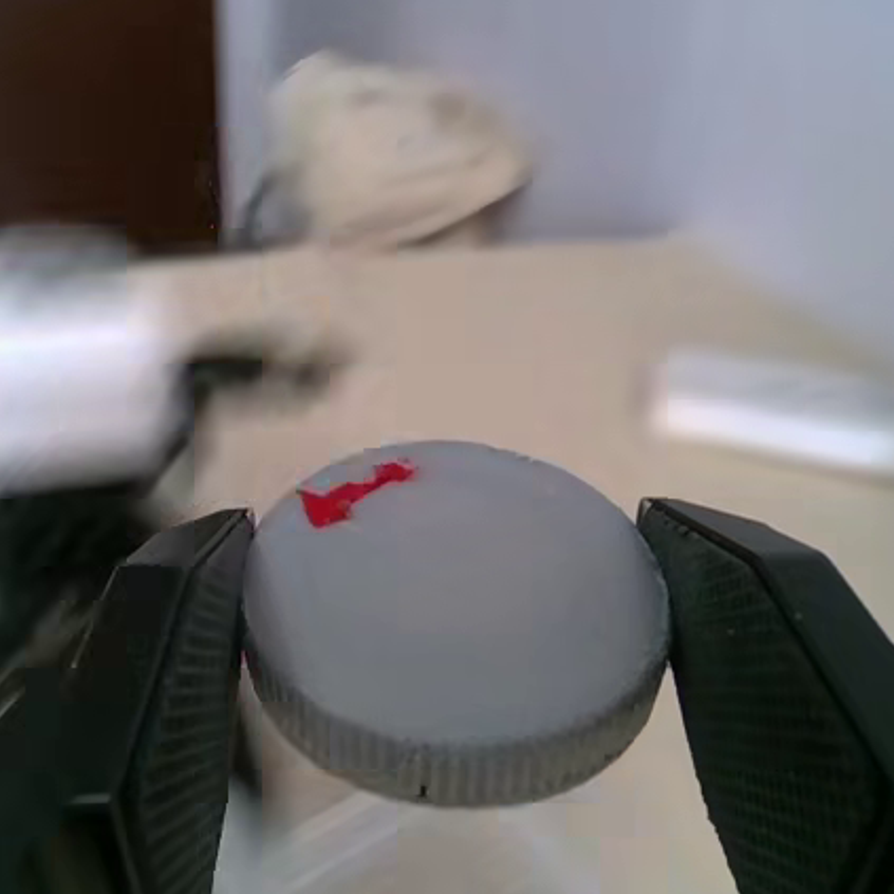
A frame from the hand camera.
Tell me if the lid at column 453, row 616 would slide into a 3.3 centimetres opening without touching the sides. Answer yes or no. no
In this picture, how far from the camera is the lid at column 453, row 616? 90 millimetres
